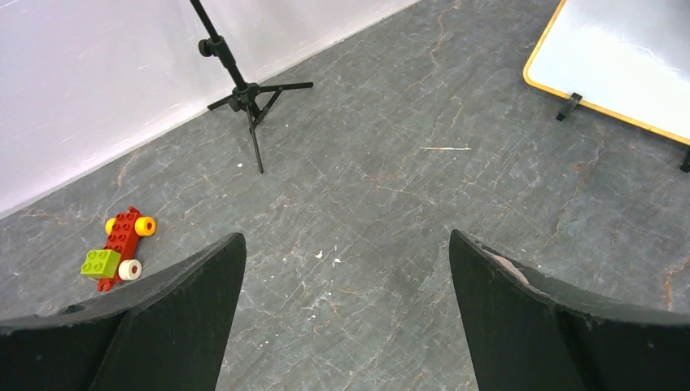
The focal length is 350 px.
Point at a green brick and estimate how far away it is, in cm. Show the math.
Pixel: (99, 268)
Edges: (86, 259), (116, 267)
Apparent span = √((116 − 86)² + (267 − 259)²) = 31 px
Actual span ≈ 3.8 cm
Distance = focal length × actual span / apparent span = 350 × 3.8 / 31 = 42.9 cm
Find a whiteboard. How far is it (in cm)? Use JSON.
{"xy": [609, 56], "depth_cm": 44.8}
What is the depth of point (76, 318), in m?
0.07
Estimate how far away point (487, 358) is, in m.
0.11
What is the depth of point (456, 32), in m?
0.62
